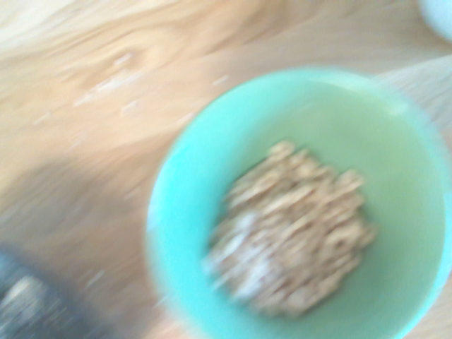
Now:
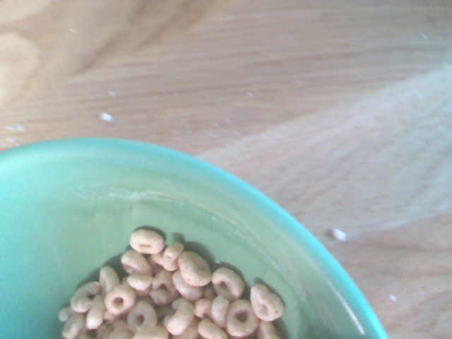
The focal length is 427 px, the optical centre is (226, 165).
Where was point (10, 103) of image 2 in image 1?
[163, 68]
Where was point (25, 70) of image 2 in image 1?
[174, 50]
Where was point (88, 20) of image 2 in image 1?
[216, 25]
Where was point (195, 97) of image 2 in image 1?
[277, 72]
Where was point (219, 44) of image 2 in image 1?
[292, 45]
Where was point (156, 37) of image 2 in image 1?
[256, 38]
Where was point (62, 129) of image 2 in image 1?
[195, 85]
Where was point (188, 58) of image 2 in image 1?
[274, 51]
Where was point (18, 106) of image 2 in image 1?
[169, 70]
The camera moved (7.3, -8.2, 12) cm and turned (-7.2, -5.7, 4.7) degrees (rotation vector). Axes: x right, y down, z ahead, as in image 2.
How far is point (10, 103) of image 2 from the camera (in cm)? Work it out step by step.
Match in image 1: (163, 68)
Lens distortion: small
With the camera's turn undone = (163, 68) rotated by (7.2, 5.7, -4.7) degrees = (194, 15)
Shift in x = 194 − 10 = 184 px
Pixels from centre = 194 − 226 = -32 px
Depth = (focal length × move right − pixels from centre × move ahead) / shift = (427 × 7.3 − (-32) × 12) / 184 = (3117.1 − (-384)) / 184 = 3501.1 / 184 = 19.0 cm
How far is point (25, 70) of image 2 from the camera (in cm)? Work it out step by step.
Match in image 1: (174, 50)
Lens distortion: small
With the camera's turn undone = (174, 50) rotated by (7.2, 5.7, -4.7) degrees = (204, -5)
Shift in x = 204 − 25 = 179 px
Pixels from centre = 204 − 226 = -22 px
Depth = (focal length × move right − pixels from centre × move ahead) / shift = (427 × 7.3 − (-22) × 12) / 179 = (3117.1 − (-264)) / 179 = 3381.1 / 179 = 18.9 cm
